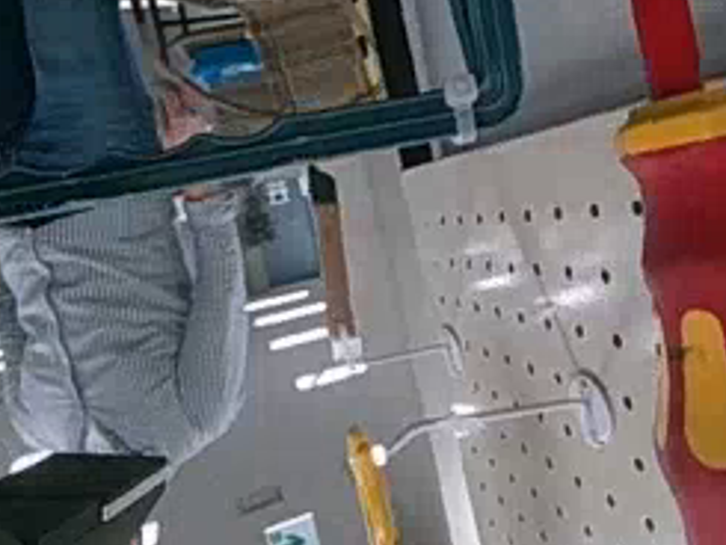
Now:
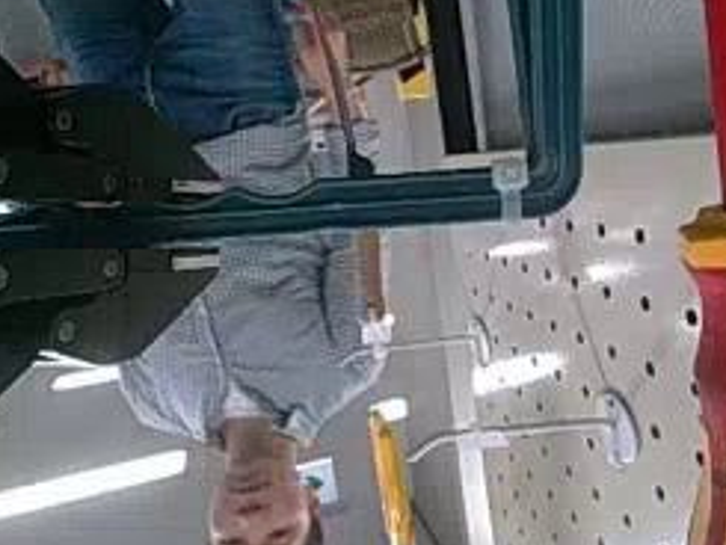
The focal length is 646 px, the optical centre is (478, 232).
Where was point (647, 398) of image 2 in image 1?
[617, 371]
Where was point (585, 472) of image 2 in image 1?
[565, 462]
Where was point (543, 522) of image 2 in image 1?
[531, 524]
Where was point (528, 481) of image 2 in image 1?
[512, 484]
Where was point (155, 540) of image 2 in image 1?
out of view
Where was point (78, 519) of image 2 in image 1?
out of view
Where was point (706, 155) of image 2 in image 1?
hidden
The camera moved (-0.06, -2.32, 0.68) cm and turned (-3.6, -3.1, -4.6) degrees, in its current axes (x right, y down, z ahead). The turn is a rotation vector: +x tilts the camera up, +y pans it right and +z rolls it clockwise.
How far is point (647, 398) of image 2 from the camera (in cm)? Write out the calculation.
Same point in image 1: (617, 371)
Lens distortion: small
With the camera's turn undone = (617, 371) rotated by (3.6, 3.1, 4.6) degrees = (642, 343)
Parallax in y = 343 - 398 = -55 px
Pixels from centre = 343 - 232 = 111 px
Depth = (focal length · move down - pixels from centre · move ahead) / parallax = (646 · (-2.32) - 111 · 0.68) / (-55) = (-1498.72 - 75.48) / (-55) = -1574.2 / (-55) = 28.6 cm
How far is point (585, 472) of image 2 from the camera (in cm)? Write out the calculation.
Same point in image 1: (565, 462)
Lens distortion: small
With the camera's turn undone = (565, 462) rotated by (3.6, 3.1, 4.6) degrees = (582, 426)
Parallax in y = 426 - 472 = -46 px
Pixels from centre = 426 - 232 = 194 px
Depth = (focal length · move down - pixels from centre · move ahead) / parallax = (646 · (-2.32) - 194 · 0.68) / (-46) = (-1498.72 - 131.92) / (-46) = -1630.64 / (-46) = 35.4 cm
